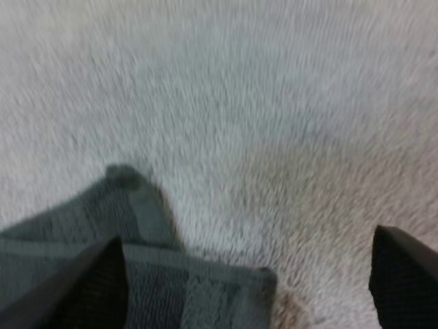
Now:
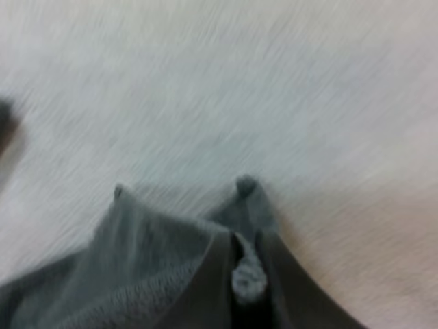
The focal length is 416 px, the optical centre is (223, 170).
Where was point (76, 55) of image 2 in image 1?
out of view
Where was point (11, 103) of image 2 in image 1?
out of view
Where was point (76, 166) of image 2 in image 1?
out of view
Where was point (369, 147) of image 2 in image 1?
[347, 34]
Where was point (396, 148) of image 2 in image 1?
[388, 26]
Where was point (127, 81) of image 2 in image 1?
[3, 17]
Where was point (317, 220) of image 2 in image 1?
[290, 159]
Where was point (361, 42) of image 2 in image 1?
out of view
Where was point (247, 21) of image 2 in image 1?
out of view
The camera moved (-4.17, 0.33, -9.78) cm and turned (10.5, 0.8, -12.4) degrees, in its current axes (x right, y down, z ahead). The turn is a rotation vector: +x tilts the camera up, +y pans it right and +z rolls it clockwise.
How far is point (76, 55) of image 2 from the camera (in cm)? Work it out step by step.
Same point in image 1: out of view, so can't triangulate
Depth: about 42.5 cm
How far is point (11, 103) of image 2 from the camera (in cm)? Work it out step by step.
Same point in image 1: out of view, so can't triangulate
Depth: about 43.2 cm
